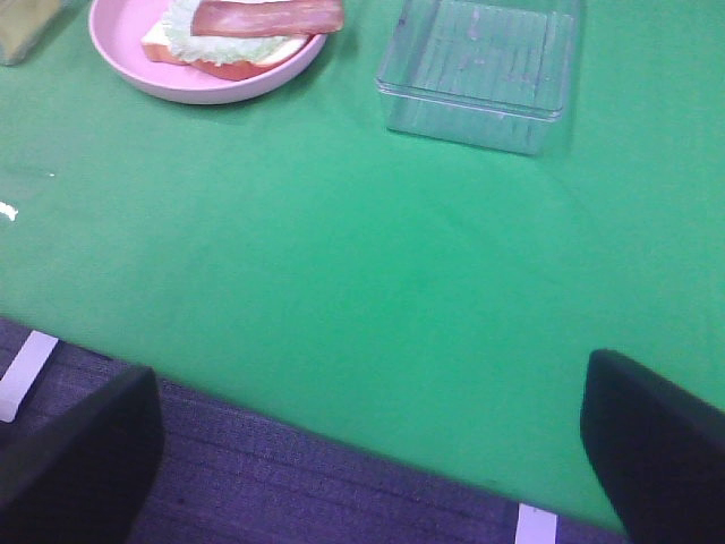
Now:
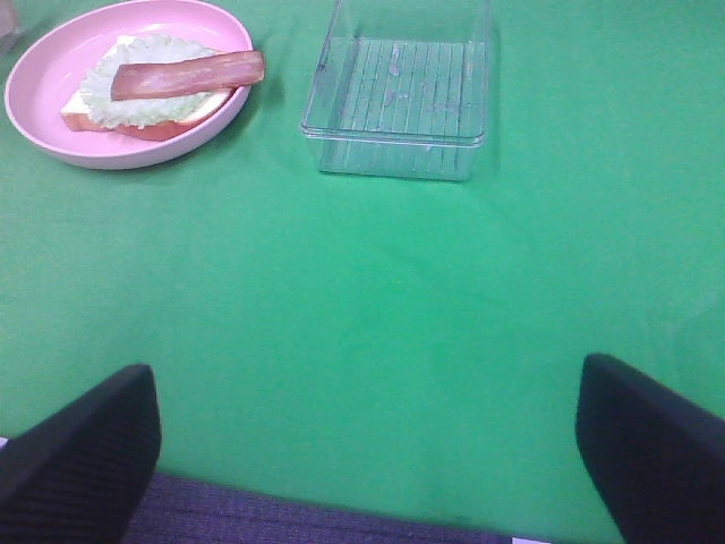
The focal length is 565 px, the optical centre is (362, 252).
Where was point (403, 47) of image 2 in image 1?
[485, 11]
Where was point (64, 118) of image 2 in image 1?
[143, 47]
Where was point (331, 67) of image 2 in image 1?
[410, 23]
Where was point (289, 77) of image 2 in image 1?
[366, 30]
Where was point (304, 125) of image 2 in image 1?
[379, 79]
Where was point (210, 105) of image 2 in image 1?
[286, 50]
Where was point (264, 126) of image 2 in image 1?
[337, 77]
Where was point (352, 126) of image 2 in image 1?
[426, 86]
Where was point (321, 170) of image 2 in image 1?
[389, 127]
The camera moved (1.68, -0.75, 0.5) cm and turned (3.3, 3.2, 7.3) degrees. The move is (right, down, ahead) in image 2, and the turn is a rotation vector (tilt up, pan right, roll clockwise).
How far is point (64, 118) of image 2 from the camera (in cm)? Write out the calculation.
Same point in image 1: (143, 47)
Lens distortion: small
Corrected for the turn = (143, 47) rotated by (-3.3, -3.2, -7.3) degrees = (88, 110)
Parallax in x = 88 − 64 = 24 px
Pixels from centre = 88 − 362 = -274 px
Depth = (focal length × move right − pixels from centre × move ahead) / parallax = (565 × 1.68 − (-274) × 0.5) / 24 = (949.2 − (-137)) / 24 = 1086.2 / 24 = 45.3 cm
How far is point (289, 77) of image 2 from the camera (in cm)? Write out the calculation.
Same point in image 1: (366, 30)
Lens distortion: small
Corrected for the turn = (366, 30) rotated by (-3.3, -3.2, -7.3) degrees = (309, 69)
Parallax in x = 309 − 289 = 20 px
Pixels from centre = 309 − 362 = -53 px
Depth = (focal length × move right − pixels from centre × move ahead) / parallax = (565 × 1.68 − (-53) × 0.5) / 20 = (949.2 − (-26.5)) / 20 = 975.7 / 20 = 48.8 cm
